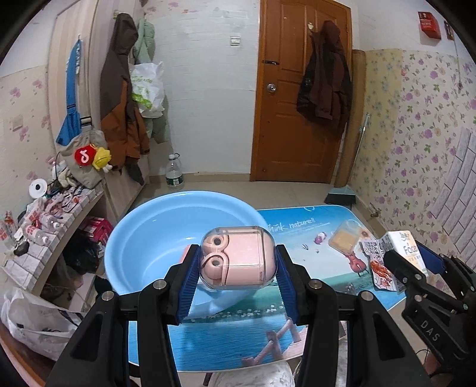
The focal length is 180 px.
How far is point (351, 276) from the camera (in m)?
0.299
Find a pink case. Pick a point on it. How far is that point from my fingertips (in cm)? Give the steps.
Where the fingertips would meet: pixel (236, 249), depth ≈ 13.1 cm
Pink case: pixel (238, 255), depth ≈ 10.0 cm
Ahead = object depth - fingertip depth = 10.0 - 13.1 = -3.1 cm
Right of the fingertips ≈ 0.1 cm
Down from the fingertips ≈ -0.4 cm
Straight-line distance = √(ahead² + right² + down²) = √((-3.1)² + 0.1² + (-0.4)²) = 3.1 cm
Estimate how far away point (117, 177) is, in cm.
102.9
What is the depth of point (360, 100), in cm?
118.9
